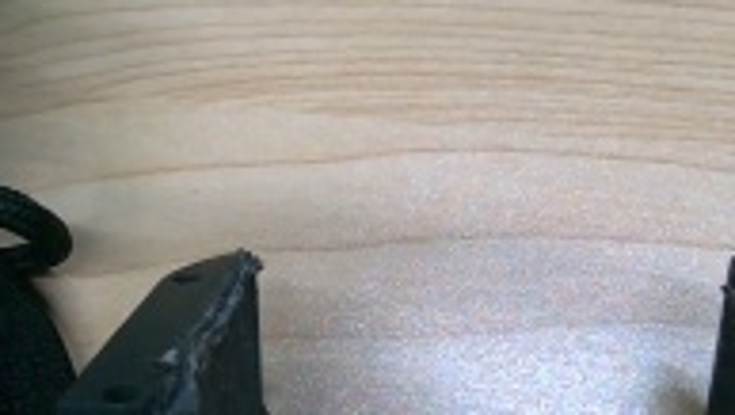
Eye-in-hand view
which is nearer, the surface at 462,9 or the surface at 394,272
A) the surface at 394,272 B) the surface at 462,9
Answer:
A
For the surface at 39,74 and the surface at 81,260, whose distance to the camera is larger?
A) the surface at 81,260 B) the surface at 39,74
Answer:
B
Work out how far the surface at 405,355 is from the camera's viewpoint.
A) 53 millimeters B) 113 millimeters C) 77 millimeters
Answer:
B
The surface at 295,245 — depth?
A) 253 millimeters B) 177 millimeters C) 123 millimeters
Answer:
C
